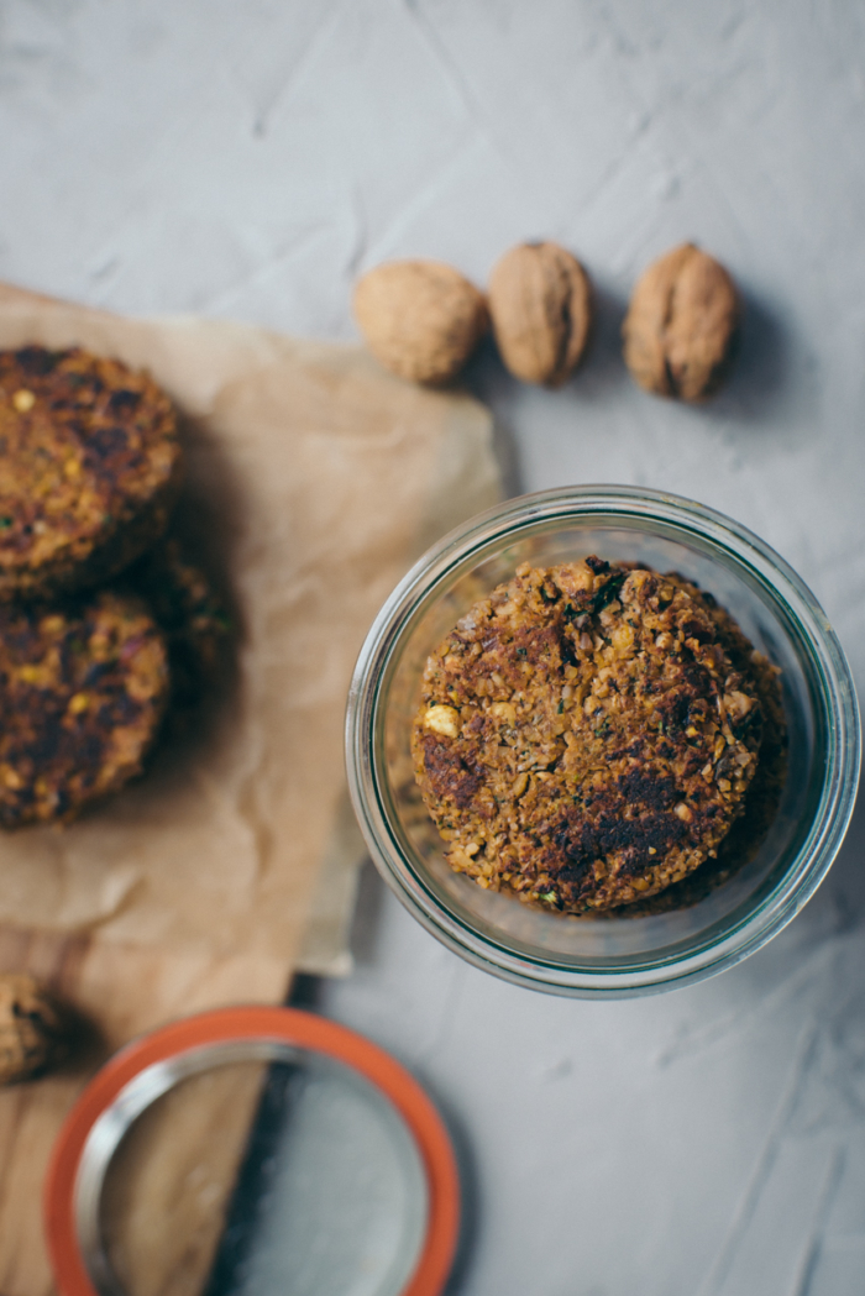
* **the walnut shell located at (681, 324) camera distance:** 32.8 centimetres
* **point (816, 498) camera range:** 34.4 centimetres
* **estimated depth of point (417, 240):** 35.2 centimetres
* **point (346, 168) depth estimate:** 35.4 centimetres
